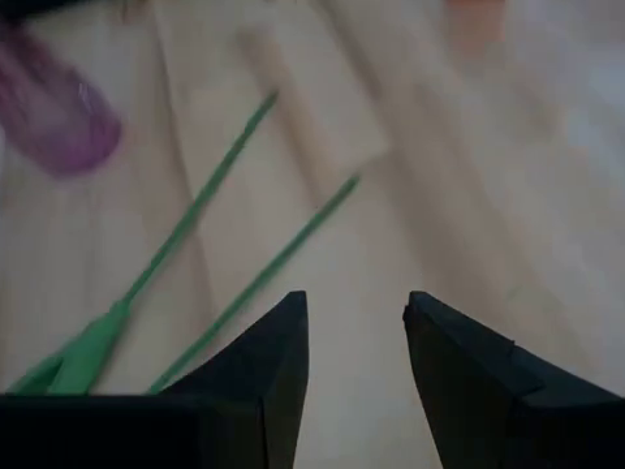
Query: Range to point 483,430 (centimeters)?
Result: 6.5 centimeters
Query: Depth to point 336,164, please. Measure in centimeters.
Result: 27.2 centimeters
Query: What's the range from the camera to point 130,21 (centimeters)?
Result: 39.4 centimeters
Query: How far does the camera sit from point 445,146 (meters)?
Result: 0.264 meters
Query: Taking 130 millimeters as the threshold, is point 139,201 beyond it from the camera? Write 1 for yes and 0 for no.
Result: 1
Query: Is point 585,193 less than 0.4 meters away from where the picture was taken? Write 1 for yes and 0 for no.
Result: 1
